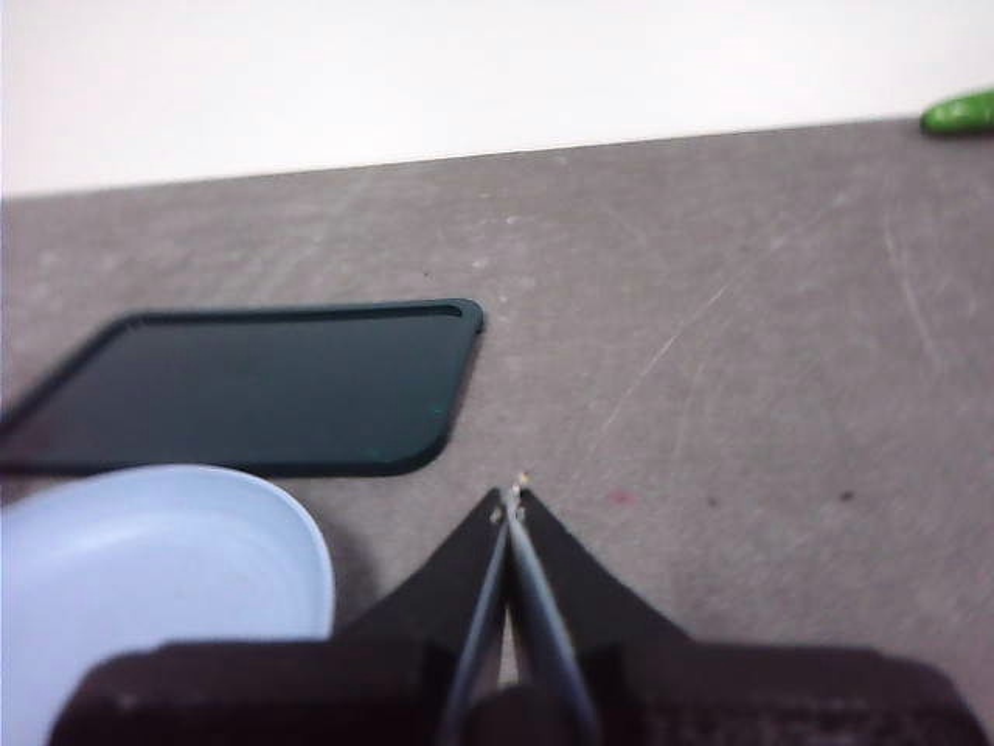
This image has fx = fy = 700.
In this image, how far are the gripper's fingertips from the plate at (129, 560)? 10 in.
